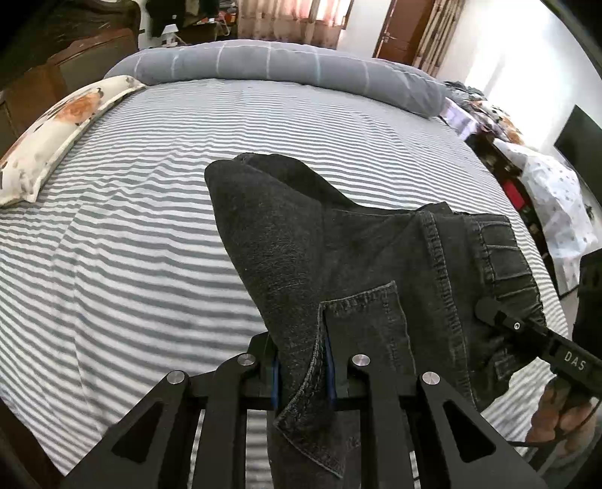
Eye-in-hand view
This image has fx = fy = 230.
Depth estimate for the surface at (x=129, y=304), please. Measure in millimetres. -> The surface at (x=129, y=304) sits 190 millimetres from the camera.
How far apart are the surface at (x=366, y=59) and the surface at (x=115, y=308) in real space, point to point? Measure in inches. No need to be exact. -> The estimated distance from the surface at (x=115, y=308) to the surface at (x=366, y=59) is 42 inches.
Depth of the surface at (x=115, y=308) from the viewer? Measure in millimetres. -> In camera coordinates, the surface at (x=115, y=308) has a depth of 182 millimetres.
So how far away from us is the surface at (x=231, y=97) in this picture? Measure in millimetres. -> The depth of the surface at (x=231, y=97) is 501 millimetres.
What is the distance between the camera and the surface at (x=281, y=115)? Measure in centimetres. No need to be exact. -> The surface at (x=281, y=115) lies at roughly 47 centimetres from the camera.
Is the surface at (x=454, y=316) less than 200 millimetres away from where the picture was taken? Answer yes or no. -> yes
